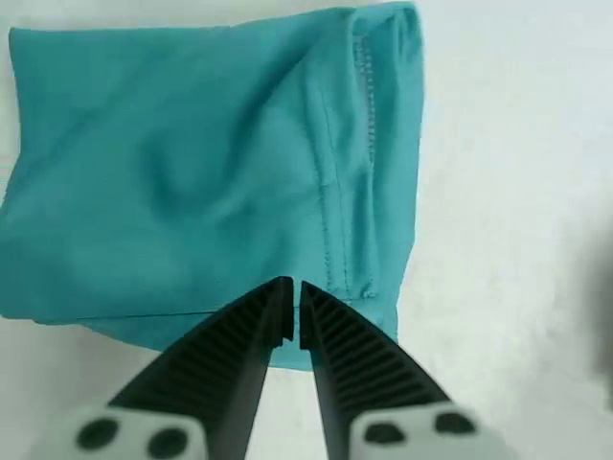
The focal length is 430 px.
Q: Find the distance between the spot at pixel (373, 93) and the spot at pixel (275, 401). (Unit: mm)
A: 143 millimeters
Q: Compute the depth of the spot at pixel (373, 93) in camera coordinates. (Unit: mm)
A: 181 millimeters
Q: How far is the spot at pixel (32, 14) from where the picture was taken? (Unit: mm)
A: 196 millimeters
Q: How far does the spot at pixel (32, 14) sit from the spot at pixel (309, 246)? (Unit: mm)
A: 165 millimeters
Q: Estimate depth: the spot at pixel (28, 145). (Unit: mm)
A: 194 millimeters
